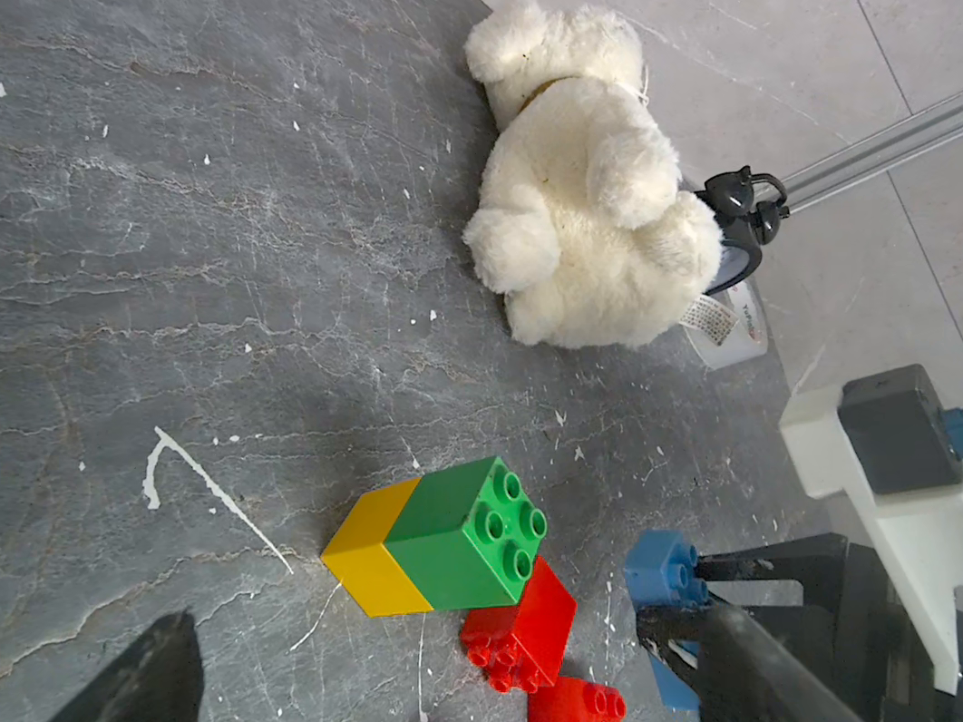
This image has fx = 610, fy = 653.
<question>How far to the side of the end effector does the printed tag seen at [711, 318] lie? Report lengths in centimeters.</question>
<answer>Right: 16.1 centimetres.</answer>
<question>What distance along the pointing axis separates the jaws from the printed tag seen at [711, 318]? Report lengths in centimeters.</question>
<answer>Approximately 26.9 centimetres.</answer>
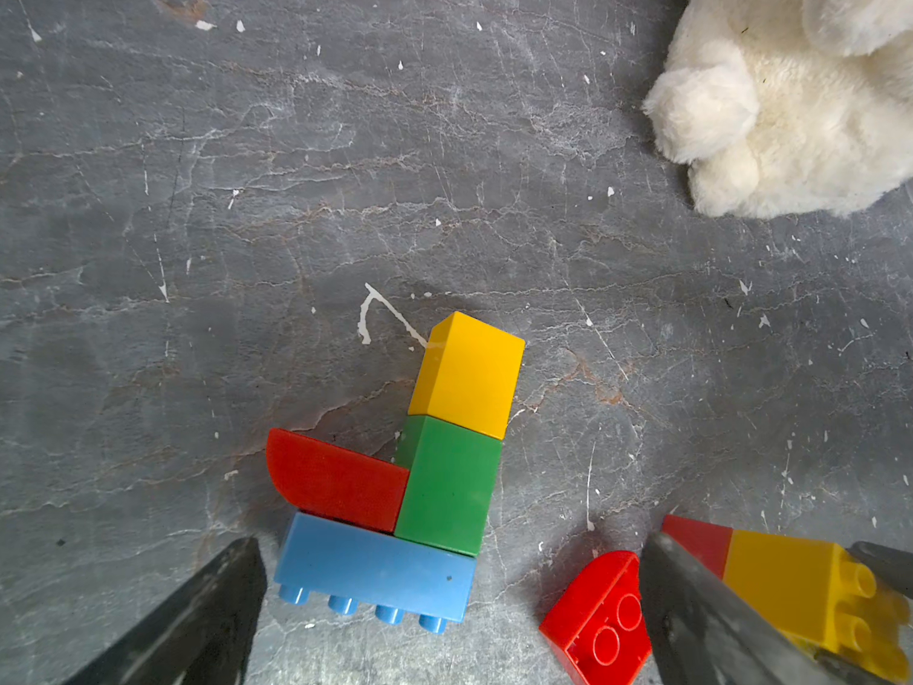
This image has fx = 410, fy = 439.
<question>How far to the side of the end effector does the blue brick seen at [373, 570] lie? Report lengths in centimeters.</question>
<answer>Left: 2.5 centimetres.</answer>
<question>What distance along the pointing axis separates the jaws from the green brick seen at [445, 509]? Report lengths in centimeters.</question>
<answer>Approximately 3.9 centimetres.</answer>
